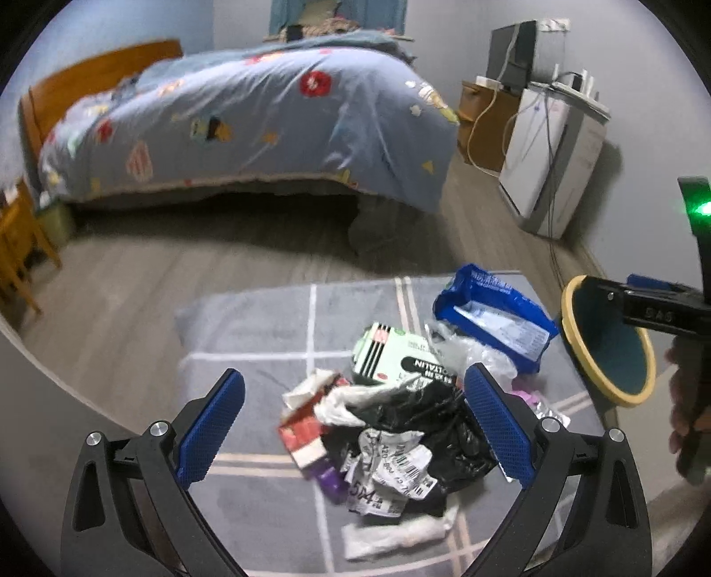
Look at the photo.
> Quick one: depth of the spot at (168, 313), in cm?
about 59.3 cm
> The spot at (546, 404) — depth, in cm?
about 25.9 cm
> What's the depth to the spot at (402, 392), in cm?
about 23.2 cm
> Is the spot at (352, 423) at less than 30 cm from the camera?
yes
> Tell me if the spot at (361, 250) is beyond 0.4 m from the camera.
yes
